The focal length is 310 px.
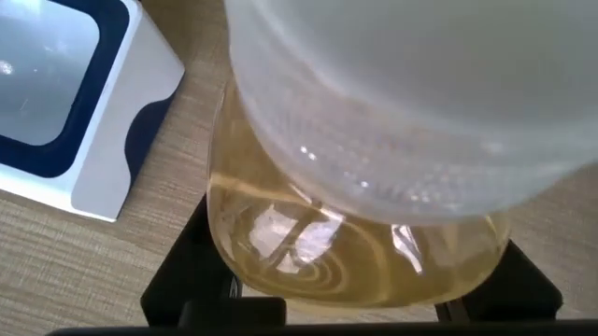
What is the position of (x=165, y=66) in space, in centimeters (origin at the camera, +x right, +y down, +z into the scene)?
(-8.2, -6.1, 18.6)

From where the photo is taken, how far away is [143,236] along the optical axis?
0.183 meters

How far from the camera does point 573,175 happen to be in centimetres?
21.5

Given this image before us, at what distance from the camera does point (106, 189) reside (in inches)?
6.46

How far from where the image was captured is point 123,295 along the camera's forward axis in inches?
6.89

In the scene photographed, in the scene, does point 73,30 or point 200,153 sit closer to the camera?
point 73,30

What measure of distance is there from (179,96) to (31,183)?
9.7cm

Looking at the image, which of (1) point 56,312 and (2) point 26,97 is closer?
(2) point 26,97

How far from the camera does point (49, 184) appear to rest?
0.136m

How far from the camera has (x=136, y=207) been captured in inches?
7.33

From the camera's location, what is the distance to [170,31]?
21.3 centimetres

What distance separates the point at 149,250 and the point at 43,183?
6.8 cm

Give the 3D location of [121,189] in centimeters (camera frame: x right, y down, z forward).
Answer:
(-10.4, 1.3, 17.8)

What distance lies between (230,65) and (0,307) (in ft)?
0.635

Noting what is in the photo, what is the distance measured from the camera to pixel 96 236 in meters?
0.180

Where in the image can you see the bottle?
(355, 232)

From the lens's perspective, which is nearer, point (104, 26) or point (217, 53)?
point (104, 26)
